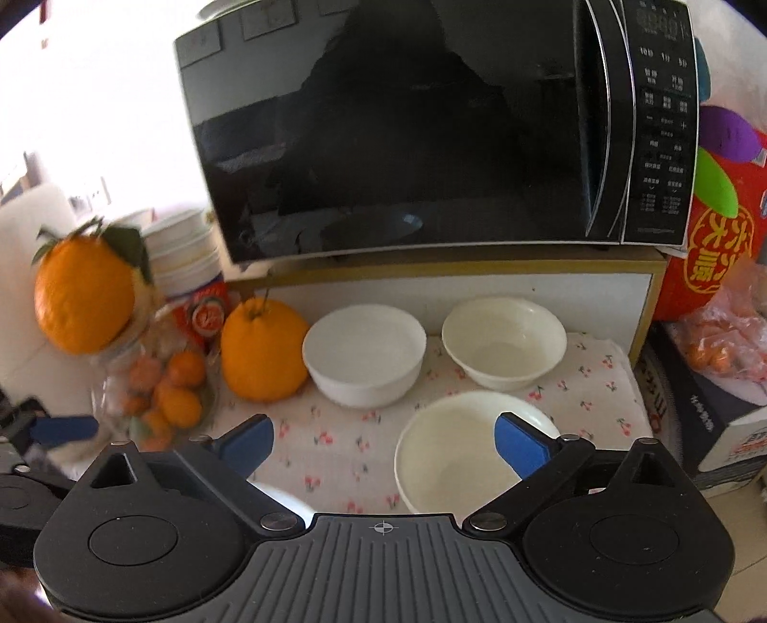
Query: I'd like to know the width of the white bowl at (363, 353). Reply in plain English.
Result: The true width of the white bowl at (363, 353) is 10.6 centimetres.
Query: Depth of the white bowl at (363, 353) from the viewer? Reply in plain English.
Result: The camera sees the white bowl at (363, 353) at a depth of 35.1 centimetres.
